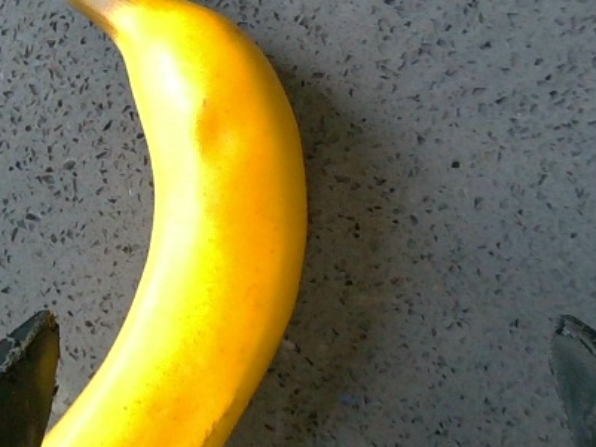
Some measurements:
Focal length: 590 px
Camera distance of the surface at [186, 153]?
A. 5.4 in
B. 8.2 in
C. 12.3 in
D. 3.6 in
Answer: A. 5.4 in
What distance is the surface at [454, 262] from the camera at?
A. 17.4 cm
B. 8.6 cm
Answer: A. 17.4 cm
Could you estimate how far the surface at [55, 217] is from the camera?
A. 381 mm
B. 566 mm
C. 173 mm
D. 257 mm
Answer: C. 173 mm
